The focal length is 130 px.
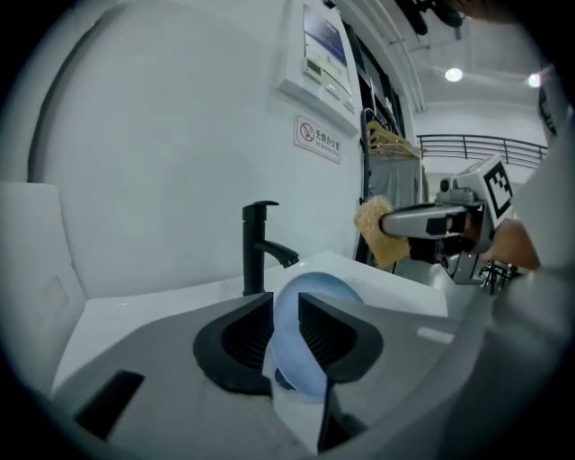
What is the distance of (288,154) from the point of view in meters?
0.368

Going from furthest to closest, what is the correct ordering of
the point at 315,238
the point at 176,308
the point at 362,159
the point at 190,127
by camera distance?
the point at 362,159 → the point at 315,238 → the point at 190,127 → the point at 176,308

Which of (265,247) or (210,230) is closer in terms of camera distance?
(265,247)

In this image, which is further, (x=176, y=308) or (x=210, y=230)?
(x=210, y=230)

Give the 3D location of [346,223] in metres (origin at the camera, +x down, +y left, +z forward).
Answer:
(-0.020, -0.264, 0.578)

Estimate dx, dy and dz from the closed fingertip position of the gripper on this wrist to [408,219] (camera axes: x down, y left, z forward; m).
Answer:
(-0.062, -0.125, 0.010)

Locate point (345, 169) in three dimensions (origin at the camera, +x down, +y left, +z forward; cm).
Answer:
(-25.4, -25.4, 53.9)

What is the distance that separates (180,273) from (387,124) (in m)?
2.985

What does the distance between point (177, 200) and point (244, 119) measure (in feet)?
0.808

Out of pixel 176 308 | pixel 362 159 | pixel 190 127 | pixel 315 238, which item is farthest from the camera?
pixel 362 159

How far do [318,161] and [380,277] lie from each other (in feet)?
1.389

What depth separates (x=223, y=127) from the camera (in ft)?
0.818

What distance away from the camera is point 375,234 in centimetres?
15.0

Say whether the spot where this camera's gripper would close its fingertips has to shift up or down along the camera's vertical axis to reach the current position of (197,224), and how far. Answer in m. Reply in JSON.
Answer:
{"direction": "up", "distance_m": 0.061}

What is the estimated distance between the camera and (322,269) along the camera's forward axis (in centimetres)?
38.0

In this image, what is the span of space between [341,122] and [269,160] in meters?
0.397

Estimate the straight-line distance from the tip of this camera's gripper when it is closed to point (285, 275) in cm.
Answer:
24.2

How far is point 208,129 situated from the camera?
9.16 inches

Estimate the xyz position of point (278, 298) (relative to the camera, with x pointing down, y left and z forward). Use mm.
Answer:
(126, 14, 225)

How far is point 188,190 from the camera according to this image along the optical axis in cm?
23.5

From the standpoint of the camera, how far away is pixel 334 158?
1.616 feet

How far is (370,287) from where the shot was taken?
0.305m

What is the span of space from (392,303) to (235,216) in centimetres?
43.5

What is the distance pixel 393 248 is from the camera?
0.142 m

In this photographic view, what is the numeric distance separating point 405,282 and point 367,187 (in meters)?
0.456

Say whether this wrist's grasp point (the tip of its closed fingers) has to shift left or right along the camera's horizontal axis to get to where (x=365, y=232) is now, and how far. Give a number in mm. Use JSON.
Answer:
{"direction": "right", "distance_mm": 90}

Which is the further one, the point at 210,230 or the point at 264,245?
the point at 210,230
